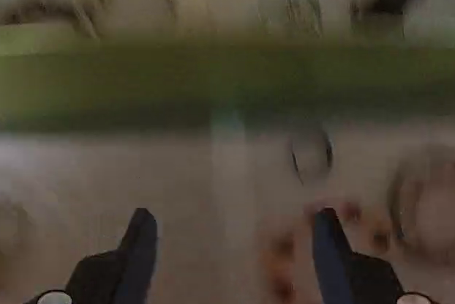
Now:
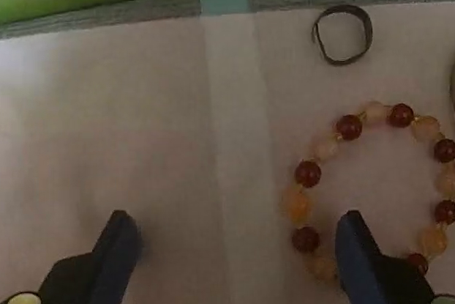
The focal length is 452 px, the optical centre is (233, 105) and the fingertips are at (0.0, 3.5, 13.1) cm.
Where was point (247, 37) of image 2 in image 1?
[242, 156]
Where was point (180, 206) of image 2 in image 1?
[189, 270]
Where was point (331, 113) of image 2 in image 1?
[301, 212]
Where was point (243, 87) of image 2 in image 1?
[237, 187]
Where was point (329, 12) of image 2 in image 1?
[302, 140]
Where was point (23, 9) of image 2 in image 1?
[68, 112]
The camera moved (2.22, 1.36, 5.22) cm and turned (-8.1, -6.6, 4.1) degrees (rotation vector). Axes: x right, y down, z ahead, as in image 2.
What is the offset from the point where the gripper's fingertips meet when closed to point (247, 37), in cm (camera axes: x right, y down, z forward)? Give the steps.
Match in image 1: (242, 156)
Lens distortion: small
With the camera's turn undone = (242, 156) rotated by (8.1, 6.6, -4.1) degrees = (296, 89)
Shift in y = 89 - 37 = 52 px
Pixels from centre = 89 - 105 = -16 px
Depth = (focal length * move down - pixels from centre * move ahead) / shift = (452 * 1.36 - (-16) * 5.22) / 52 = (614.72 - (-83.52)) / 52 = 698.24 / 52 = 13.4 cm
Right of the camera = (x - centre x) * depth / focal length = (247 - 233) * 13.4 / 452 = 0.4 cm
Down from the camera = (y - centre y) * depth / focal length = (37 - 105) * 13.4 / 452 = -2.0 cm
Offset = (right, down, depth) - fingertips = (0.4, -2.0, 13.4) - (0.0, 3.5, 13.1) = (0.4, -5.5, 0.3) cm
Would closing now pinch that exact spot? no
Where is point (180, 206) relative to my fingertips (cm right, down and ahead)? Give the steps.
Match in image 1: (189, 270)
Lens distortion: small
With the camera's turn undone = (189, 270) rotated by (8.1, 6.6, -4.1) degrees = (251, 201)
Shift in x = 251 - 180 = 71 px
Pixels from centre = 251 - 233 = 18 px
Depth = (focal length * move right - pixels from centre * move ahead) / shift = (452 * 2.22 - 18 * 5.22) / 71 = (1003.44 - 93.96) / 71 = 909.48 / 71 = 12.8 cm
Right of the camera = (x - centre x) * depth / focal length = (180 - 233) * 12.8 / 452 = -1.5 cm
Down from the camera = (y - centre y) * depth / focal length = (206 - 105) * 12.8 / 452 = 2.9 cm
Offset = (right, down, depth) - fingertips = (-1.5, 2.9, 12.8) - (0.0, 3.5, 13.1) = (-1.5, -0.6, -0.3) cm
Would closing now pinch that exact spot? yes
